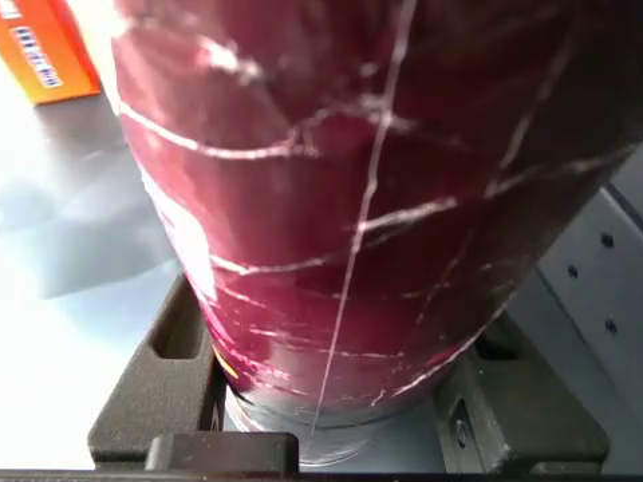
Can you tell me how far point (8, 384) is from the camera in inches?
6.77

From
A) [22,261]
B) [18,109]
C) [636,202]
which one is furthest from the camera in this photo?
[18,109]

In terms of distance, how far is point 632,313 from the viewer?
0.17 metres

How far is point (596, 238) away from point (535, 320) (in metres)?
0.04

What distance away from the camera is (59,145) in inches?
9.33

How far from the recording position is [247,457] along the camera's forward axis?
66 mm

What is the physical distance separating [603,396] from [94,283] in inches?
8.75

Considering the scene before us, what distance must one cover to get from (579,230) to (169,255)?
0.18m

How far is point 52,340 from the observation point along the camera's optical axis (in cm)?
18.2

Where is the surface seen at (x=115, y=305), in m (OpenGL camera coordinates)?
(-0.093, -0.030, -0.192)

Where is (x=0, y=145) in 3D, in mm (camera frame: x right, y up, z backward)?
(-183, 55, -235)

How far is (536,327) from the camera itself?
0.20 meters

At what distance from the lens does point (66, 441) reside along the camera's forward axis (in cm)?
16.3

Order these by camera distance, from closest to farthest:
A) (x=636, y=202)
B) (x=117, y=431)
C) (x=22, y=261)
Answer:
1. (x=117, y=431)
2. (x=636, y=202)
3. (x=22, y=261)

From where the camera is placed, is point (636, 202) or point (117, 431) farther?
point (636, 202)

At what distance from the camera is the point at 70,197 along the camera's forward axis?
22.0 centimetres

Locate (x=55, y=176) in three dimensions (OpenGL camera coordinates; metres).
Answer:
(-0.144, 0.035, -0.226)

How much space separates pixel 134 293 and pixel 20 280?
0.06 meters

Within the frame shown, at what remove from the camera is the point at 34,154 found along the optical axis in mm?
233

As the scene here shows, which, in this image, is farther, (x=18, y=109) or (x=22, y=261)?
(x=18, y=109)

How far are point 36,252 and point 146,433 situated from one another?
0.17 metres

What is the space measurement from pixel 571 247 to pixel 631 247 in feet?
0.09
